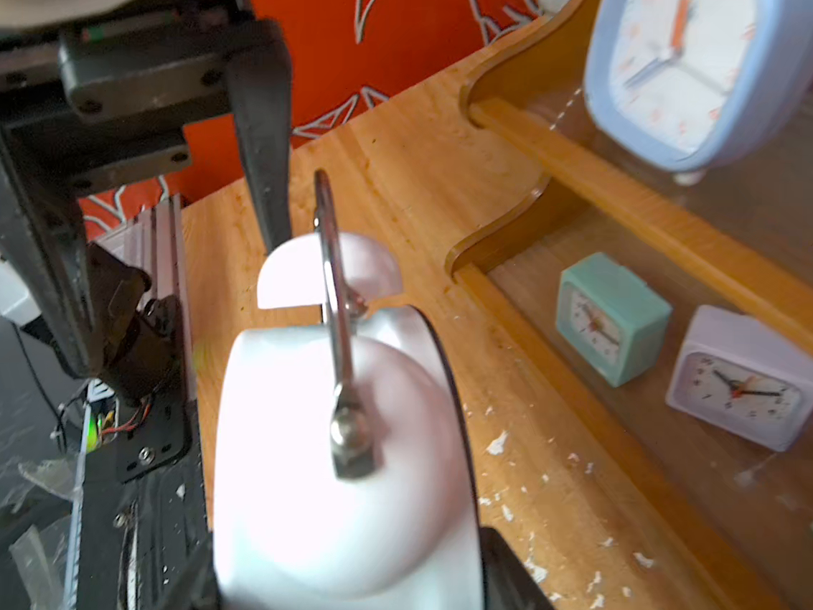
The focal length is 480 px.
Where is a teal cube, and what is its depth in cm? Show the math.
Position in the image: (612, 314)
Edge pixels: (577, 350), (643, 282)
Apparent size = √((643 − 577)² + (350 − 282)²) = 95 px
True size ≈ 6.3 cm
Distance from the camera = focal length × true size ÷ apparent size = 480 × 6.3 ÷ 95 = 31.8 cm
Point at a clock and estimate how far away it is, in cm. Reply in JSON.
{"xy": [746, 379], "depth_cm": 25.5}
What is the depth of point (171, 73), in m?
0.156
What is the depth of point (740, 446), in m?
0.296
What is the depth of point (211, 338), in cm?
51.6
